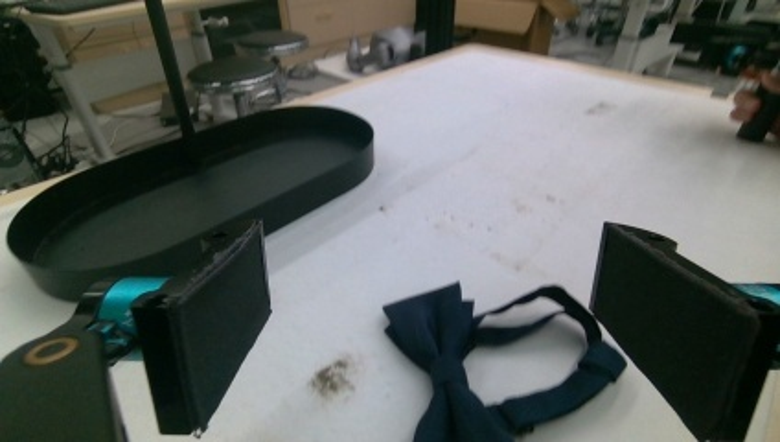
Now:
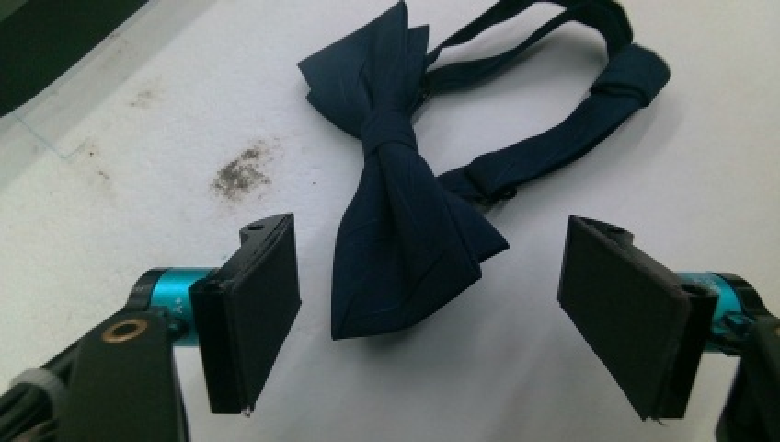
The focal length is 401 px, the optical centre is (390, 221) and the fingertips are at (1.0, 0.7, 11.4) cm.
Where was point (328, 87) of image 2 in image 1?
[406, 329]
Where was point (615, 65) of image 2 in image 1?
[592, 351]
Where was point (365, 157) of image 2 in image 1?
[433, 387]
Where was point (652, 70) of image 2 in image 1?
[615, 359]
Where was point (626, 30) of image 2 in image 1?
[597, 328]
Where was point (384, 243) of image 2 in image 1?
out of view
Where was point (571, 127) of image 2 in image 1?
[567, 389]
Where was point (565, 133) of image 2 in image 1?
[564, 392]
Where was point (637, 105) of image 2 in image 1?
[608, 381]
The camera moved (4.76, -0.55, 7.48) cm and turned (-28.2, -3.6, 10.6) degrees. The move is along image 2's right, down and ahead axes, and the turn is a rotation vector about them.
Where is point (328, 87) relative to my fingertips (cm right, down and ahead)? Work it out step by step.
Match in image 1: (406, 329)
Lens distortion: small
With the camera's turn undone = (406, 329) rotated by (28.2, 3.6, -10.6) degrees = (433, 121)
Parallax in x = 433 − 328 = 105 px
Pixels from centre = 433 − 390 = 43 px
Depth = (focal length × move right − pixels from centre × move ahead) / parallax = (401 × 4.76 − 43 × 7.48) / 105 = (1908.76 − 321.64) / 105 = 1587.12 / 105 = 15.1 cm
Right of the camera = (x − centre x) × depth / focal length = (328 − 390) × 15.1 / 401 = -2.3 cm
Down from the camera = (y − centre y) × depth / focal length = (87 − 221) × 15.1 / 401 = -5.0 cm
Offset = (right, down, depth) − fingertips = (-2.3, -5.0, 15.1) − (1.0, 0.7, 11.4) = (-3.3, -5.7, 3.7) cm
Between the fingers? no
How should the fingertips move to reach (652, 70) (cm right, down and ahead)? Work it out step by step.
Match in image 1: (615, 359)
Lens distortion: too large to triangulate
Estimated depth ≈ 12.9 cm
Right of the camera = (x − centre x) × depth / focal length = (652 − 390) × 12.9 / 401 = 8.4 cm
Down from the camera = (y − centre y) × depth / focal length = (70 − 221) × 12.9 / 401 = -4.9 cm
Offset = (right, down, depth) − fingertips = (8.4, -4.9, 12.9) − (1.0, 0.7, 11.4) = (7.4, -5.6, 1.5) cm
Between the fingers? no
